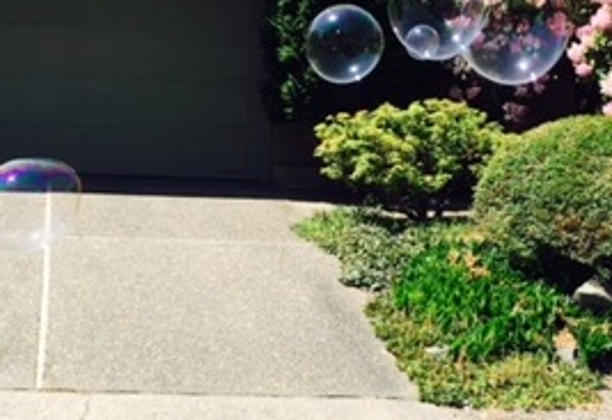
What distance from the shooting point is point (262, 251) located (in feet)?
39.7

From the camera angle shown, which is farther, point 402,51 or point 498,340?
point 402,51

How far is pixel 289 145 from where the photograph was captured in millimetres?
16987

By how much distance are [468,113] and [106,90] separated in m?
5.77

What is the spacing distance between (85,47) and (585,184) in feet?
28.0

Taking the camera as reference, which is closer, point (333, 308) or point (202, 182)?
point (333, 308)

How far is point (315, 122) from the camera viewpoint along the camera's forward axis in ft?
51.9

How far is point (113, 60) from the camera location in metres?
17.0

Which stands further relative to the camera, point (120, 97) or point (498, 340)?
point (120, 97)

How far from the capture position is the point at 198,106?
17.2m

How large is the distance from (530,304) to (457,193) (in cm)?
419

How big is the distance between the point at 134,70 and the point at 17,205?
7465 millimetres

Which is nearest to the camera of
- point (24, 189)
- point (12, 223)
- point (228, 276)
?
point (24, 189)

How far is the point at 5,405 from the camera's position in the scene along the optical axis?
26.5ft

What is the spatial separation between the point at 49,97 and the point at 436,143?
6.17 meters

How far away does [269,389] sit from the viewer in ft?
28.8

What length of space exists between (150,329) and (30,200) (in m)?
2.31

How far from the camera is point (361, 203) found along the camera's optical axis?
15.2 metres

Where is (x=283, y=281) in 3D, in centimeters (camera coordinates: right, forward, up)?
(-20, 1113, -63)

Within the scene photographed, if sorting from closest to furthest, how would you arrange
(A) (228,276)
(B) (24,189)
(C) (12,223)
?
1. (B) (24,189)
2. (C) (12,223)
3. (A) (228,276)

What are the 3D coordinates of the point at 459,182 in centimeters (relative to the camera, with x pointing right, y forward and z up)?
(159, 1313, 28)

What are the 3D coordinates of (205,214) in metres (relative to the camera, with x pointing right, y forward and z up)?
(-1.11, 13.87, -0.05)

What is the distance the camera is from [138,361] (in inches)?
356
